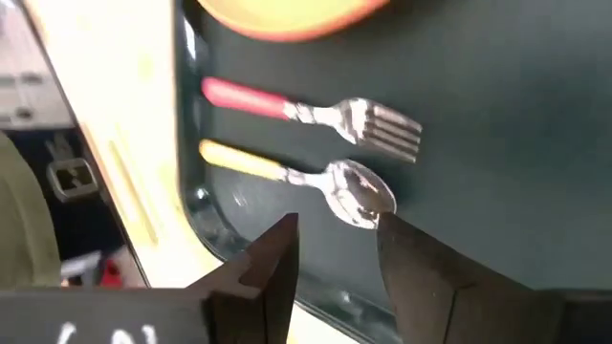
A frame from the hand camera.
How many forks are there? There is one fork.
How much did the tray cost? Can't tell from the photo.
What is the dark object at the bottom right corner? It is part of the black gripper.
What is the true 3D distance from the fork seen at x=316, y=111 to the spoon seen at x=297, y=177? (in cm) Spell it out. Five centimetres.
